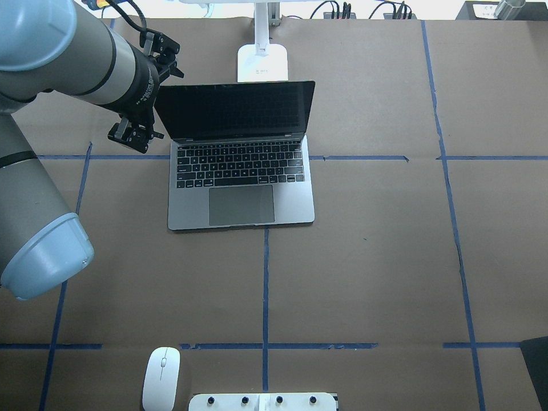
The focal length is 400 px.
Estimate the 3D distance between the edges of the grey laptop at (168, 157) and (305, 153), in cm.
30.3
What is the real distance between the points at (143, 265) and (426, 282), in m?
0.570
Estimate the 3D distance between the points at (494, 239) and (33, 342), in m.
0.934
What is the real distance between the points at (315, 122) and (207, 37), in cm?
36.8
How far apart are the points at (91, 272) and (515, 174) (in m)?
0.932
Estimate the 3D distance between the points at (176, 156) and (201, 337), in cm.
39.2
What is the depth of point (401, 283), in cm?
79.9
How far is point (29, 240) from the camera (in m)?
0.319
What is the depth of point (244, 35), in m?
1.021
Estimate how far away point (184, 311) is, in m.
0.779
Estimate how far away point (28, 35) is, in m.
0.267
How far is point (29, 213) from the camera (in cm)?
32.2
